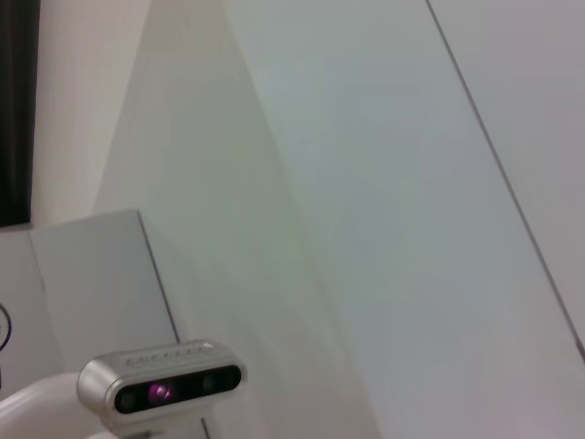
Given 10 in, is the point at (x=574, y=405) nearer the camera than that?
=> nope
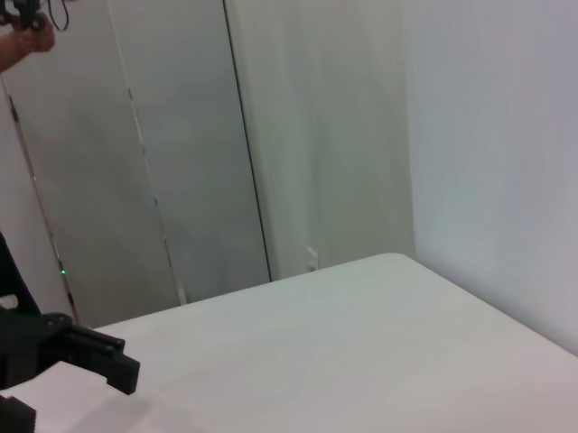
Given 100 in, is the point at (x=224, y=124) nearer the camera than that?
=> yep
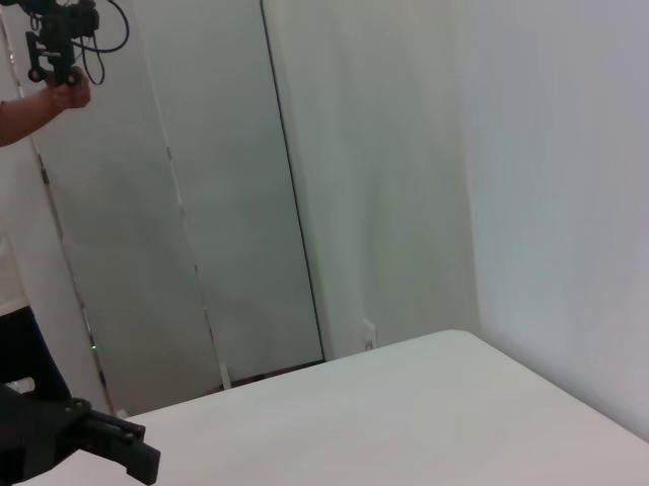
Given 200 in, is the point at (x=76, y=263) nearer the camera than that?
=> yep
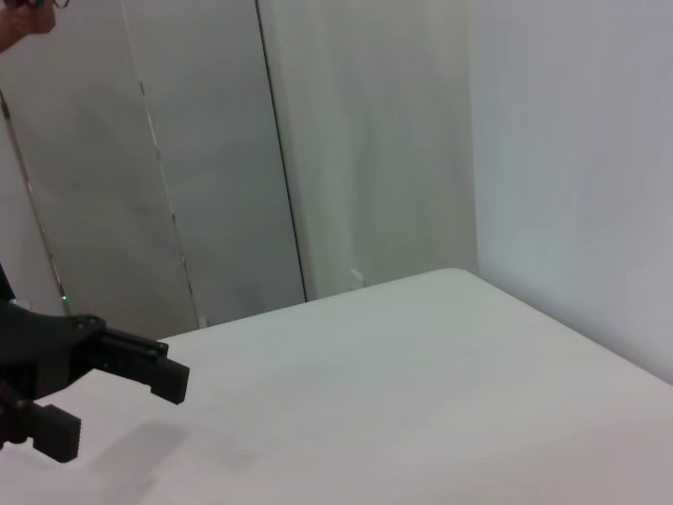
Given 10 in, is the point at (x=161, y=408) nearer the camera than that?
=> nope
